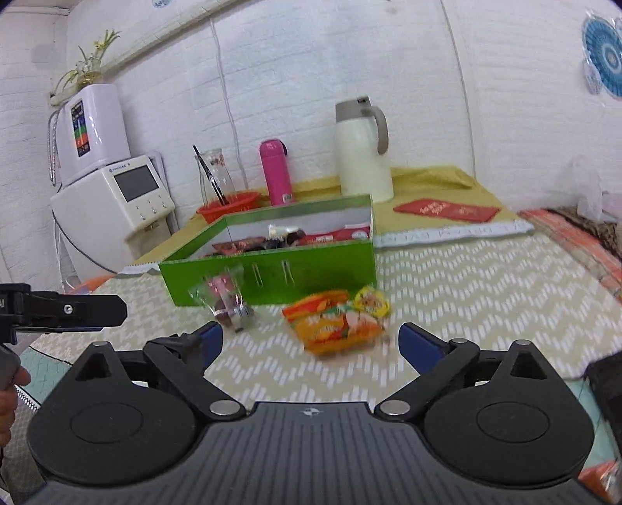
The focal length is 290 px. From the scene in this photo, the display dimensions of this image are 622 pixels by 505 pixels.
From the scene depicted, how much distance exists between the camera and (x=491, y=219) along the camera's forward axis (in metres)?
0.44

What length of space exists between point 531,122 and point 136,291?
1051 millimetres

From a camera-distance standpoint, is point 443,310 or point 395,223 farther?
point 395,223

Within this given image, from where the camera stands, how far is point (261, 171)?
816mm

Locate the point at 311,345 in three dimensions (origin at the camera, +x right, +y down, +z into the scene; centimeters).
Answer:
(0.0, 7.7, 23.3)

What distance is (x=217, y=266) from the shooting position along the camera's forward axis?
0.33 meters

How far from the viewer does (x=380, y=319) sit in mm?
263

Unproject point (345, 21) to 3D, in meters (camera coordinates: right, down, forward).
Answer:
(0.091, -0.622, 0.595)

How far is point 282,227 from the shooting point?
51.2 cm

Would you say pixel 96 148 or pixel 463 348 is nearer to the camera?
pixel 463 348

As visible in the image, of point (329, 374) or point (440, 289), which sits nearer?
point (329, 374)

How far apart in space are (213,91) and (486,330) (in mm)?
880

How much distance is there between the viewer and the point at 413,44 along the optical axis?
0.59 meters

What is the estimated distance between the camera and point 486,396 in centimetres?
5.3

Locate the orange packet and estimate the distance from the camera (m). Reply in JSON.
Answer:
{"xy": [336, 322], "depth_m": 0.252}

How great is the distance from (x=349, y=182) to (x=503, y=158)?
1.509 feet

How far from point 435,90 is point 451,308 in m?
0.64

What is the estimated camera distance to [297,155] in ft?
2.56
